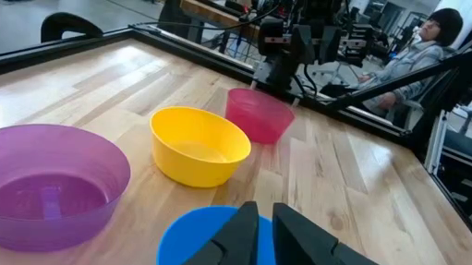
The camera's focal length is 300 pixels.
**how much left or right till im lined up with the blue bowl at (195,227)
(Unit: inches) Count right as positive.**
-1.8

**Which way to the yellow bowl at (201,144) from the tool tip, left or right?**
left

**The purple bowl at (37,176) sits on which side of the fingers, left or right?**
left

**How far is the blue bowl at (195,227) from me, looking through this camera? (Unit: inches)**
9.3

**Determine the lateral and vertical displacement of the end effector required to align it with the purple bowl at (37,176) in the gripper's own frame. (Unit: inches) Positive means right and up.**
[-7.5, -1.6]

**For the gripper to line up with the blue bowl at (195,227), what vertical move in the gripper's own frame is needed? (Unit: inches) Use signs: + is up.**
-2.7

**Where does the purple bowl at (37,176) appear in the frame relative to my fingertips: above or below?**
above

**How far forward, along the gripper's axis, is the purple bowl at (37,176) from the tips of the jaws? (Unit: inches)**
5.9

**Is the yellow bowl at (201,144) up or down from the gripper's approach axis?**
down

